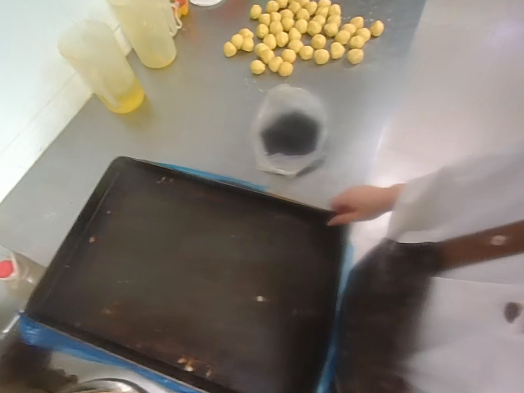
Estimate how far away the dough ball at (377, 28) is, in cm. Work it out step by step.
Edges: (377, 20), (377, 37)
Physical span ≈ 5.3 cm
Span in the image = 37 − 20 = 17 px
Focal length ≈ 280 px
Depth = focal length × physical span ÷ span in the image = 280 × 5.3 ÷ 17 = 87.3 cm
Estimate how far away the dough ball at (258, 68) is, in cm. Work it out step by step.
Edges: (249, 67), (265, 67)
Physical span ≈ 4.9 cm
Span in the image = 265 − 249 = 16 px
Depth = focal length × physical span ÷ span in the image = 280 × 4.9 ÷ 16 = 85.8 cm
